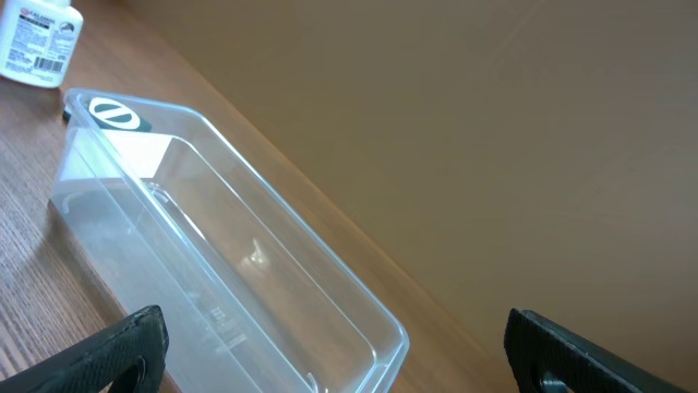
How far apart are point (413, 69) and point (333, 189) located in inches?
10.20

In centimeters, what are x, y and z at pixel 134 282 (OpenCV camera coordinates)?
(-16.3, 6.7, 27.0)

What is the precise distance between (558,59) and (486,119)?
0.395ft

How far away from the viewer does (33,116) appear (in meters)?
0.363

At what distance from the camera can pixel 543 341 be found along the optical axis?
80mm

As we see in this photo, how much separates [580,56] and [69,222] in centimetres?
61.4

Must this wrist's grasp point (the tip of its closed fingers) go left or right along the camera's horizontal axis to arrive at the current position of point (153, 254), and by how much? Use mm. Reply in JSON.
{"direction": "left", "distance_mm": 136}

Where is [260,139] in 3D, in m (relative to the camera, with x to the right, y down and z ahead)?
(-0.170, -0.111, 0.703)

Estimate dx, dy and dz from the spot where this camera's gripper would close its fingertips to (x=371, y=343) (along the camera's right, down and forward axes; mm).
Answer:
(22, 90, 203)

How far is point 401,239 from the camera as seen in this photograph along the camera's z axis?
63.6 centimetres

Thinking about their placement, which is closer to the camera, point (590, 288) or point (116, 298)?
point (116, 298)

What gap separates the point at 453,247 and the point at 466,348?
0.160 metres

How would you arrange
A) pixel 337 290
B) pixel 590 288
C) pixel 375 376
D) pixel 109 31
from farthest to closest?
1. pixel 109 31
2. pixel 590 288
3. pixel 337 290
4. pixel 375 376

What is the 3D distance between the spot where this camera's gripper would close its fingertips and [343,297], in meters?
0.224

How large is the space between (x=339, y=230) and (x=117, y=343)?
0.534 metres

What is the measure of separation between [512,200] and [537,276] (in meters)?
0.127

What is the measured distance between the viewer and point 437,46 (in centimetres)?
55.6

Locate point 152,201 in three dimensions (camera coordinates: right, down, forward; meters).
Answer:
(-0.126, 0.004, 0.229)

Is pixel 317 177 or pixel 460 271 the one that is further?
pixel 317 177

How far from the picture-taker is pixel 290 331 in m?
0.353

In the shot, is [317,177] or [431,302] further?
[317,177]

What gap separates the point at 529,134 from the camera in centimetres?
52.1

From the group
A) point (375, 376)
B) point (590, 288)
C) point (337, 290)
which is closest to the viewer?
point (375, 376)

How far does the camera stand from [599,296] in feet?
1.705

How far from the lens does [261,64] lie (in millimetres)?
711

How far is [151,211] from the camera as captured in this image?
231 millimetres

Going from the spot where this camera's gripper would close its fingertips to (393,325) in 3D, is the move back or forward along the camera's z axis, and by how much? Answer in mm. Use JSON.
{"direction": "forward", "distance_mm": 189}
